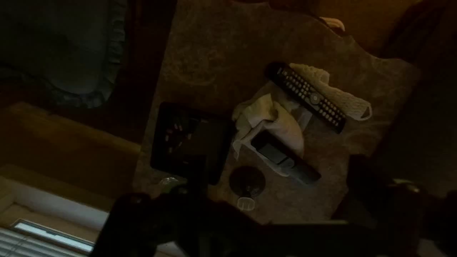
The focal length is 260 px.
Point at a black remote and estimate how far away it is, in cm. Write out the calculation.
Location: (295, 86)
Endpoints: (269, 64), (344, 125)
Apparent size = sqrt((344 - 269)^2 + (125 - 64)^2) = 97 px
True size: about 21.2 cm
Depth = focal length * true size / apparent size = 260 * 21.2 / 97 = 56.8 cm
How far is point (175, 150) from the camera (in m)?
0.65
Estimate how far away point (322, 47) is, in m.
0.55
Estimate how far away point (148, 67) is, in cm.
109.6
